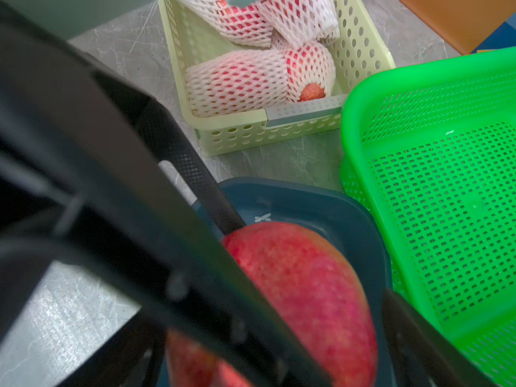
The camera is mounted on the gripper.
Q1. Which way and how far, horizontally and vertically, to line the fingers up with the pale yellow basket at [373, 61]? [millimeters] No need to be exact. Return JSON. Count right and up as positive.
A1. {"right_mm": 106, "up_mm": 61}

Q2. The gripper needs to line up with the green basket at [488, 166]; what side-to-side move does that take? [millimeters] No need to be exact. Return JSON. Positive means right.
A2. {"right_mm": 276}

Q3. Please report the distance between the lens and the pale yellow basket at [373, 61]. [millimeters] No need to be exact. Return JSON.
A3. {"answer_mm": 277}

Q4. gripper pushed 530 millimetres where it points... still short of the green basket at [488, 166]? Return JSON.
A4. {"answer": false}

